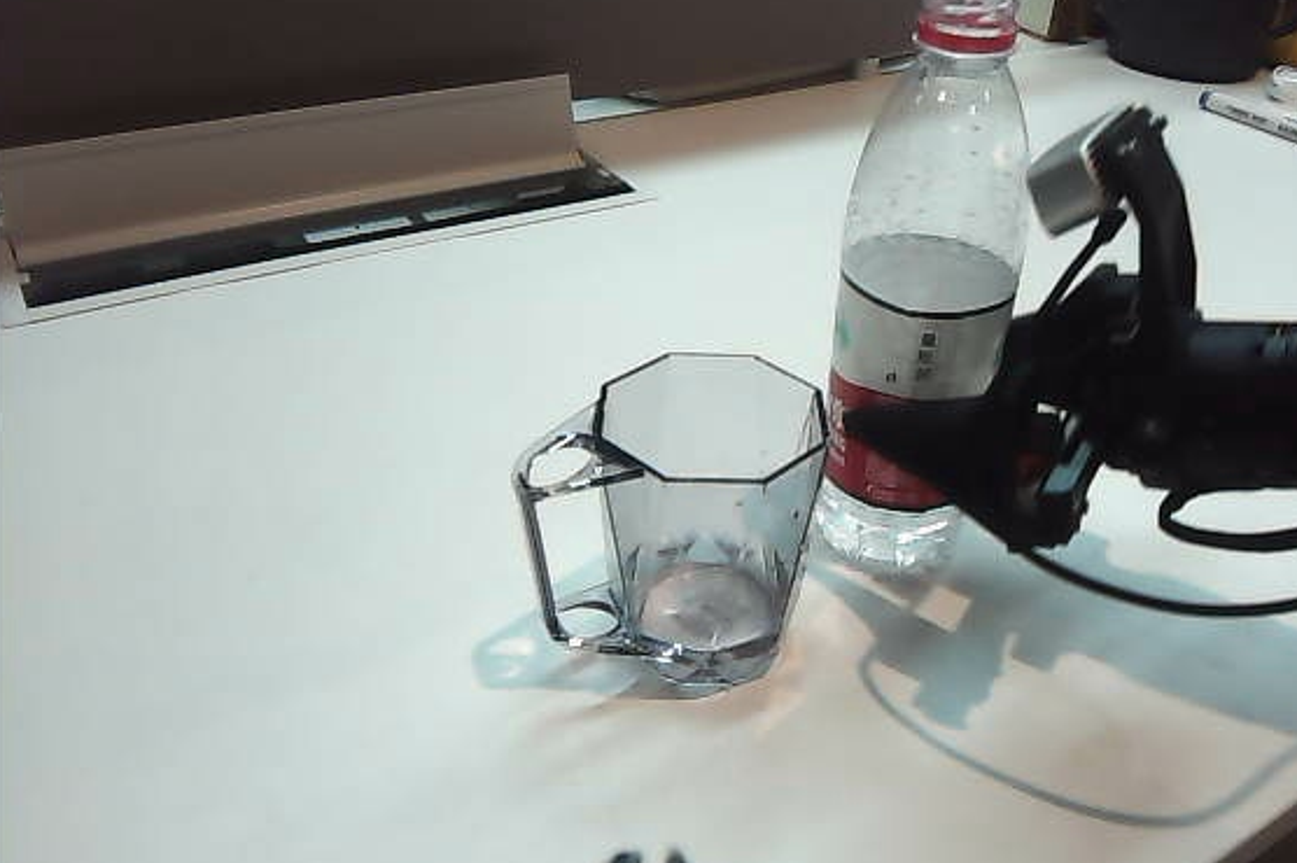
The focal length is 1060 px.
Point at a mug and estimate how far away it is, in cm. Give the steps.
Location: (703, 444)
Edges: (630, 654), (692, 353)
Apparent size = sqrt((692 - 630)**2 + (654 - 353)**2) = 307 px
Physical size ~ 11.2 cm
Depth = focal length * physical size / apparent size = 1060 * 11.2 / 307 = 38.7 cm
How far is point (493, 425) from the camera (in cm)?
51.5
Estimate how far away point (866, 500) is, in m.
0.43
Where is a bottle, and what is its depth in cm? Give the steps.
Location: (936, 211)
Edges: (842, 259), (1015, 286)
Apparent size = sqrt((1015 - 842)**2 + (286 - 259)**2) = 175 px
Physical size ~ 6.2 cm
Depth = focal length * physical size / apparent size = 1060 * 6.2 / 175 = 37.6 cm
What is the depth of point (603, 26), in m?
0.79
